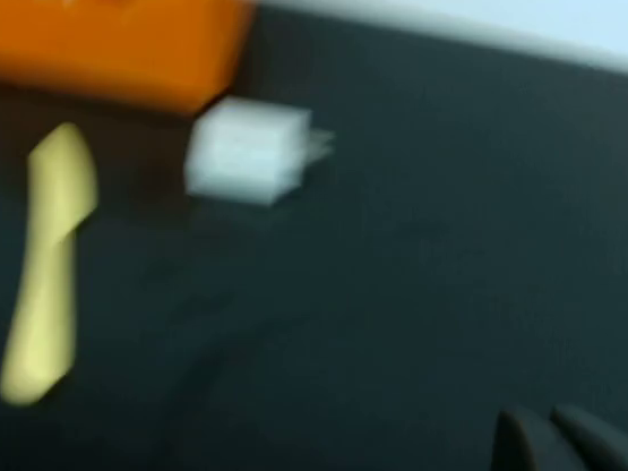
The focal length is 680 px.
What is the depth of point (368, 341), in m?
0.351
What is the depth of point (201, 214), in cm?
38.8
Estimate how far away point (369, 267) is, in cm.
37.8
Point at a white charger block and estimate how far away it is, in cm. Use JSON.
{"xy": [249, 146], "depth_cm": 38.6}
